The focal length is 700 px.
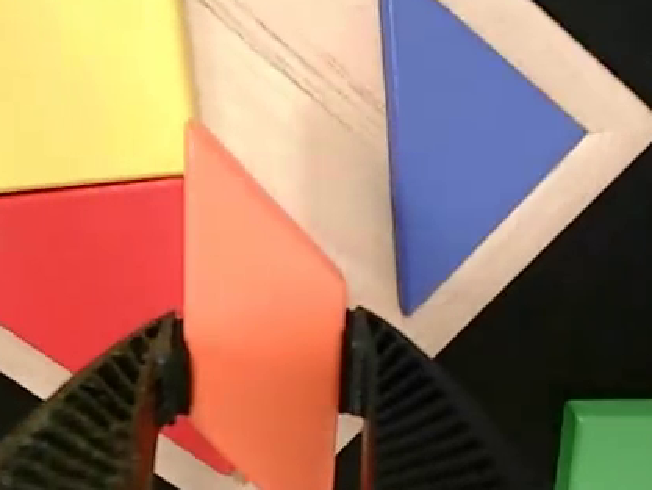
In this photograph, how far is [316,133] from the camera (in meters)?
0.134

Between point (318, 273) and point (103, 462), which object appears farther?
point (318, 273)

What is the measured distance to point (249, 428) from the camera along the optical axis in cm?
12.8

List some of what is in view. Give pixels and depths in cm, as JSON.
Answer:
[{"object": "orange parallelogram", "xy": [255, 273], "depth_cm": 12.2}, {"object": "yellow triangle", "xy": [52, 68], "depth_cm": 12.3}, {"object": "tray", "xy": [621, 130], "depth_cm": 13.1}, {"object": "green square", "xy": [646, 475], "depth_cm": 15.5}]

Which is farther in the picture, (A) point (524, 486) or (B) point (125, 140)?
(B) point (125, 140)

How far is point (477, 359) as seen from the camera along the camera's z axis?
0.497 ft

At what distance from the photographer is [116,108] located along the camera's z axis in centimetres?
12.6

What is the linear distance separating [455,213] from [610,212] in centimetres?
3.2

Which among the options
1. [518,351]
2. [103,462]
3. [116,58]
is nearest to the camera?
[103,462]

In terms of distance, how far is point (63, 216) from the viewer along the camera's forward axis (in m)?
0.133

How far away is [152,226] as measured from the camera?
0.134 meters

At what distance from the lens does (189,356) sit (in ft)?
0.406

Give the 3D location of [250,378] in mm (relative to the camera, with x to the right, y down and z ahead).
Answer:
(-13, 24, 126)

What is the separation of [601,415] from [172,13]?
0.117 meters

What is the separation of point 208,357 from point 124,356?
0.017m

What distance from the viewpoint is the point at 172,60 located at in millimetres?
124

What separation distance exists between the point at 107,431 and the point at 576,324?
9.9cm

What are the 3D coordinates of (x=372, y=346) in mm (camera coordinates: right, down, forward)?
(8, 17, 117)
